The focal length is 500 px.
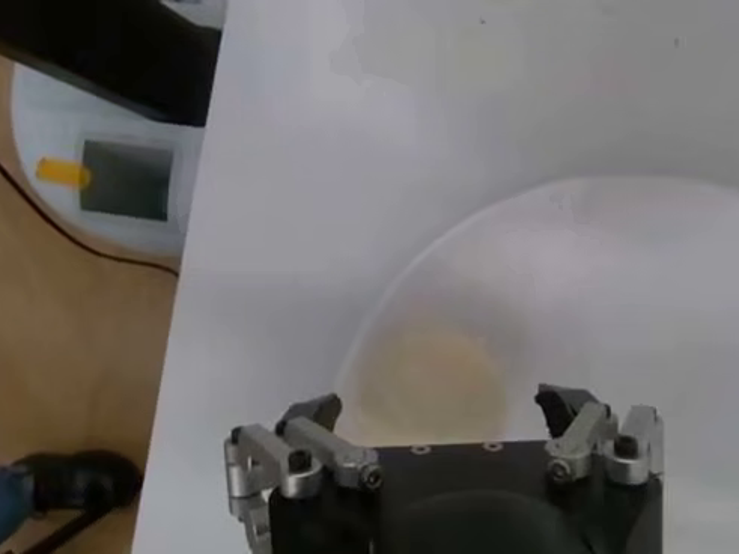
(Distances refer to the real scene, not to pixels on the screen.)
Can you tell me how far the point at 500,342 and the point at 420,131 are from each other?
12.8 centimetres

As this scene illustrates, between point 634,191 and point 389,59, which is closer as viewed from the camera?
point 634,191

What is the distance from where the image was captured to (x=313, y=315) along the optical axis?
11.17 inches

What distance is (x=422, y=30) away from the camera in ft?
0.95

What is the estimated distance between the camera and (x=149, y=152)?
0.85 m

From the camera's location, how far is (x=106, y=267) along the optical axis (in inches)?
43.42

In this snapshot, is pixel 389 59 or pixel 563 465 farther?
pixel 389 59

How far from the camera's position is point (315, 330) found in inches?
11.13

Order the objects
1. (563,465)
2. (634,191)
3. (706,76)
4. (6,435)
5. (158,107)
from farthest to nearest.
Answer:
(6,435) → (158,107) → (706,76) → (634,191) → (563,465)

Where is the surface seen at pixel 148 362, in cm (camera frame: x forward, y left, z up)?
(107.5, 46.0, -17.8)

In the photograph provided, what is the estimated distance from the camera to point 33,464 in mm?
1035

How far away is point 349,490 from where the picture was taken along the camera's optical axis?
144 millimetres

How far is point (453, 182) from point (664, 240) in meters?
0.12

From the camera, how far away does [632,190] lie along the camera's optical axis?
24.1 centimetres

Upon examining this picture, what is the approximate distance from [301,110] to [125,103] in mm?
624

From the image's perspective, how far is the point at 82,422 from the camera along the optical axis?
1087 mm

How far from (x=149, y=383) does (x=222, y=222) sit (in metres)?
0.90

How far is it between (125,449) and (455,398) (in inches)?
40.38

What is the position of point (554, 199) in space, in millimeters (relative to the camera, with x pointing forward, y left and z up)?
(247, -95, 40)

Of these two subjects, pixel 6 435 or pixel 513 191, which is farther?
pixel 6 435

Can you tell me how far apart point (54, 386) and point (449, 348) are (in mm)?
1118

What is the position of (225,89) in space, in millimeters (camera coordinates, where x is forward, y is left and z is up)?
(304, 85, 111)

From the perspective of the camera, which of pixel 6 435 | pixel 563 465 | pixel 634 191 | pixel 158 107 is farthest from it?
pixel 6 435
